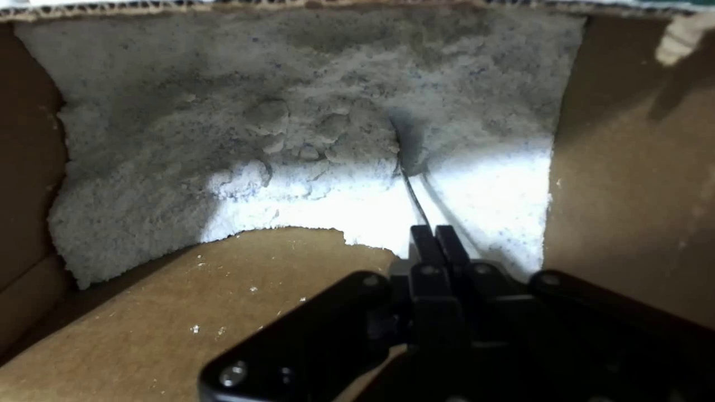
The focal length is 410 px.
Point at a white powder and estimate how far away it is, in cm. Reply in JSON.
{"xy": [227, 109], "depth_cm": 26.8}
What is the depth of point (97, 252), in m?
0.242
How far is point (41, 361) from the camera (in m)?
0.198
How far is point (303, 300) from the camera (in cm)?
22.7
